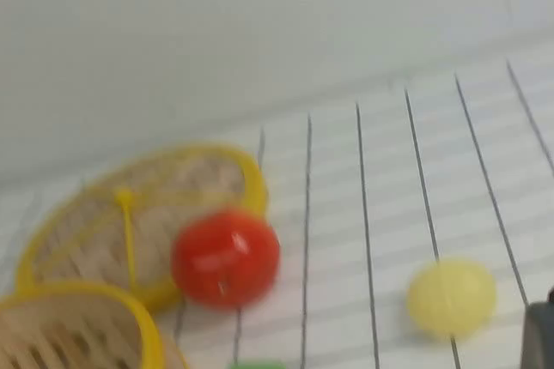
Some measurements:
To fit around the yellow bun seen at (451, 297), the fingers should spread 0.05 m.
